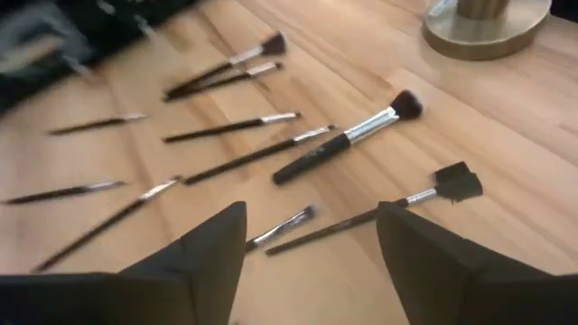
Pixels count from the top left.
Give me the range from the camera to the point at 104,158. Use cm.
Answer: I'd say 30.2 cm.
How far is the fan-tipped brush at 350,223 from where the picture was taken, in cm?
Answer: About 20.5 cm.
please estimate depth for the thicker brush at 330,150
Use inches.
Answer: Depth: 9.3 in.
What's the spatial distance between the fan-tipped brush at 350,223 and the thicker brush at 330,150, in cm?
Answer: Approximately 6.2 cm.
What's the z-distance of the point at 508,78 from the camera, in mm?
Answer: Around 238 mm.
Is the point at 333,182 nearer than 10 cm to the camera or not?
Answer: no
